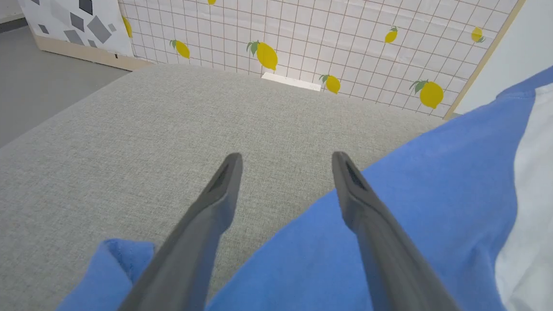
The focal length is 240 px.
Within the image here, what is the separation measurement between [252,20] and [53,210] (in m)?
0.779

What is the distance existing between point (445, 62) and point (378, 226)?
877mm

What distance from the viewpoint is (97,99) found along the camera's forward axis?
0.967 feet

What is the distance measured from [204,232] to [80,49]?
135.4 cm

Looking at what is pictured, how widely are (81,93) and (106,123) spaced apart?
0.851m

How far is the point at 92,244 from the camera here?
0.519 ft

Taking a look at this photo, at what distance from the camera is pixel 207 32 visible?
82.8 cm

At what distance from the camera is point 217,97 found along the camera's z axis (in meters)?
0.310

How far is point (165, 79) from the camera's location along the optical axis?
13.61 inches

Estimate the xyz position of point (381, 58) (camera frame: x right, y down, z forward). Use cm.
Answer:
(34.6, -32.1, 75.5)

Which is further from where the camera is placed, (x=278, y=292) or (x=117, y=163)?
(x=117, y=163)

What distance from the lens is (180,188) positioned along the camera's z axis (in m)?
0.197

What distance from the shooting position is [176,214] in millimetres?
179

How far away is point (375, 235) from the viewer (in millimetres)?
71

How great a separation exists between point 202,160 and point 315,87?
708 mm

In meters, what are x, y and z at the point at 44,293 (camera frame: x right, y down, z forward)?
(-0.138, 0.082, 0.135)

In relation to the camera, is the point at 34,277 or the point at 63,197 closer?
the point at 34,277

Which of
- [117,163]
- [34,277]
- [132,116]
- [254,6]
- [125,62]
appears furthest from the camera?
[125,62]

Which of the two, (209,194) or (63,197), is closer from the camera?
(209,194)

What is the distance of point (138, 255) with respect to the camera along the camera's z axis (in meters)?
0.151

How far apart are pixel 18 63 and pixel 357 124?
1485 mm

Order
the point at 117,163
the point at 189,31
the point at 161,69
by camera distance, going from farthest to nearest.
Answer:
the point at 189,31 → the point at 161,69 → the point at 117,163

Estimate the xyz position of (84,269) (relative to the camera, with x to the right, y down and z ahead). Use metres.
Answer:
(-0.121, 0.072, 0.147)
